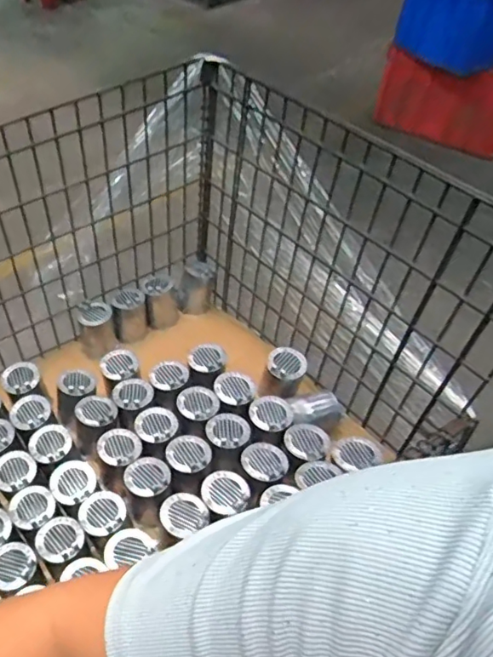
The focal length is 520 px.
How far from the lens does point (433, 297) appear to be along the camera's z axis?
983mm

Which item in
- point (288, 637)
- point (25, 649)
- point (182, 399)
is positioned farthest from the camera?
point (182, 399)

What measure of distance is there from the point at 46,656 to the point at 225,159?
3.768ft

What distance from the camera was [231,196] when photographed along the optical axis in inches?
50.75

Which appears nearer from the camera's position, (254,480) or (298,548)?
(298,548)

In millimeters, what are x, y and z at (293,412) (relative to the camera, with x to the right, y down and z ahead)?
(90, 186, 1138)

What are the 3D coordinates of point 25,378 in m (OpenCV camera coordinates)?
(-0.487, 0.108, 1.072)

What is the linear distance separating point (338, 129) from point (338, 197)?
0.11 meters

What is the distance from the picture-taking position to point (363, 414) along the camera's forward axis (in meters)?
1.24

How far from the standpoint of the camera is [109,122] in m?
1.07

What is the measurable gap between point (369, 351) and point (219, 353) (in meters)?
0.31

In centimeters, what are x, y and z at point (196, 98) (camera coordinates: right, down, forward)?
(-12.3, -46.9, 119.6)

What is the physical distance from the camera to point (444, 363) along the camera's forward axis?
3.363ft

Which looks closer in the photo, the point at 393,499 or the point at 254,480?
the point at 393,499

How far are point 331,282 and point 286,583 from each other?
1.00 meters

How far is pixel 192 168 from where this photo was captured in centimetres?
128.5

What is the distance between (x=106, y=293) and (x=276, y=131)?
529 mm

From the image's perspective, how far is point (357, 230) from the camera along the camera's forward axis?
3.458 ft

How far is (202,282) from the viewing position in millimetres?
1438

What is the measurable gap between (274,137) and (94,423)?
66.1 cm

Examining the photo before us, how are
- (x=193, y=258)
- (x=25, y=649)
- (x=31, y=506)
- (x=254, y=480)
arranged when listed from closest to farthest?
(x=25, y=649), (x=31, y=506), (x=254, y=480), (x=193, y=258)

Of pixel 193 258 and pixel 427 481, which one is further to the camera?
pixel 193 258

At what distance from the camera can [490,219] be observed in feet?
2.79
